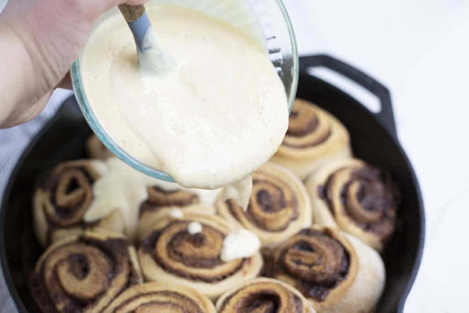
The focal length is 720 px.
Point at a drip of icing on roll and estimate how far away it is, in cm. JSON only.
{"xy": [239, 245], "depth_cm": 48.1}
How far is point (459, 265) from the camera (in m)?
0.543
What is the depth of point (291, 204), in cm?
51.4
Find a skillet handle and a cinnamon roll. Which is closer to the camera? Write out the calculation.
Skillet handle: at (358, 79), depth ≈ 54.6 cm
Cinnamon roll: at (194, 255), depth ≈ 47.5 cm
Comparison: 47.5 < 54.6
Answer: cinnamon roll
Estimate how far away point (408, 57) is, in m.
0.681
